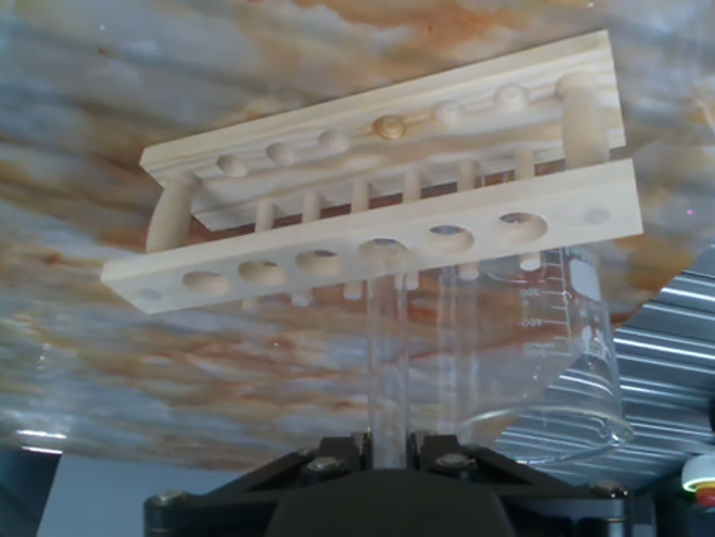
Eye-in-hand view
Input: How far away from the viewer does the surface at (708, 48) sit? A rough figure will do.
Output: 279 millimeters
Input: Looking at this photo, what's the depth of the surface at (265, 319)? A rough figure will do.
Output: 524 millimeters
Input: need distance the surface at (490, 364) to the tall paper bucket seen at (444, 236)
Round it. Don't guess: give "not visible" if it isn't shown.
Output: not visible
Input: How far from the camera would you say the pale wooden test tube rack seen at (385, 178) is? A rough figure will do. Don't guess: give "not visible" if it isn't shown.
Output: 349 millimeters
